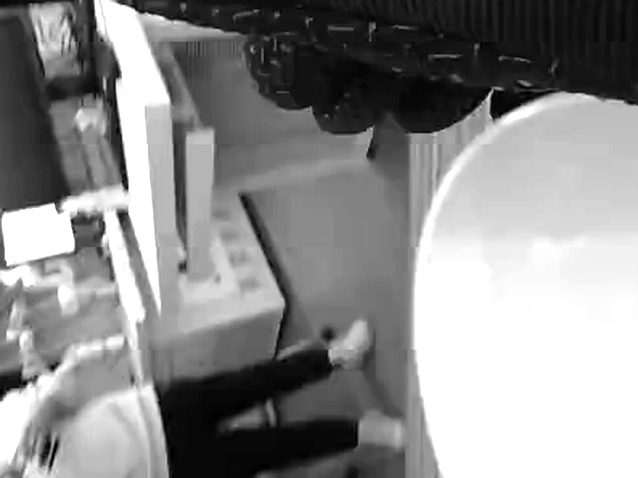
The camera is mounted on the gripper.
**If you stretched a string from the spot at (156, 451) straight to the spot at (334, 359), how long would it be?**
0.674 metres

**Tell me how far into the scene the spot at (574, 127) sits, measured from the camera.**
0.151 metres

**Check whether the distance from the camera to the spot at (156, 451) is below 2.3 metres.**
yes

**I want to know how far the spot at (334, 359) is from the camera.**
2.221 metres

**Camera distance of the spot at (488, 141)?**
0.160 metres

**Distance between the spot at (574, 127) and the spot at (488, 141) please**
0.021 metres

